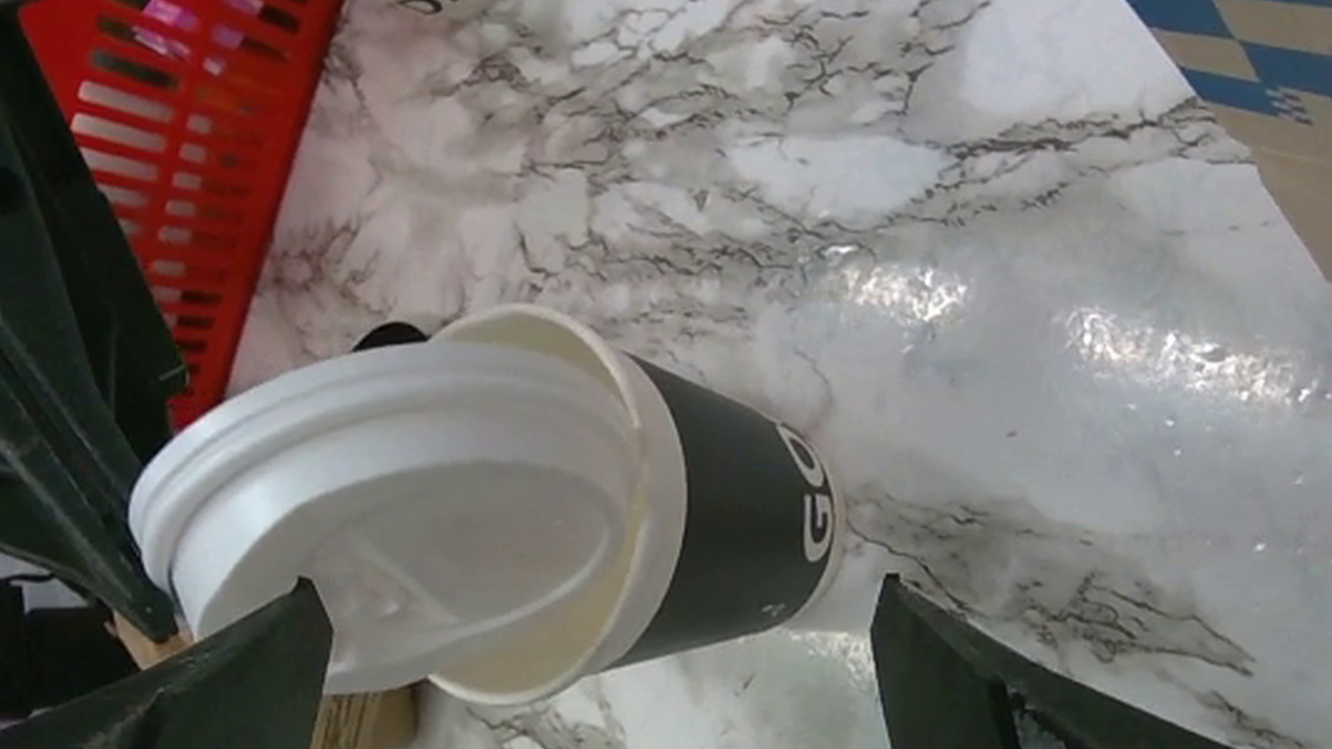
To fit around the white lid seen at (445, 482), the fingers should spread 78 mm.
From where the picture was taken, the white lid seen at (445, 482) is about 148 mm away.
